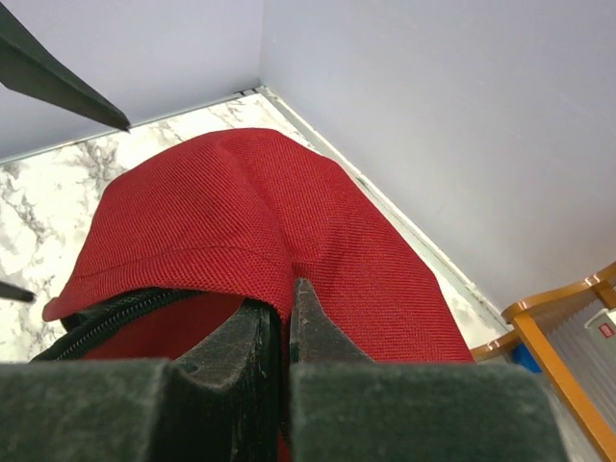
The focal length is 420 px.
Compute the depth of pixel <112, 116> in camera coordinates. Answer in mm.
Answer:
204 mm.
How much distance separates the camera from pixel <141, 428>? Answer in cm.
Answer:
3.1 cm.
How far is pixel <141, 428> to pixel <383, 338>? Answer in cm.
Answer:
14.5 cm.
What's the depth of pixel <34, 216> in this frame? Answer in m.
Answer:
0.602 m.
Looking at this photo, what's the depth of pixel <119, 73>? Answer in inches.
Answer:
28.6 in.
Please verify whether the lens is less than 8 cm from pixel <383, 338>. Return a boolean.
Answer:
False
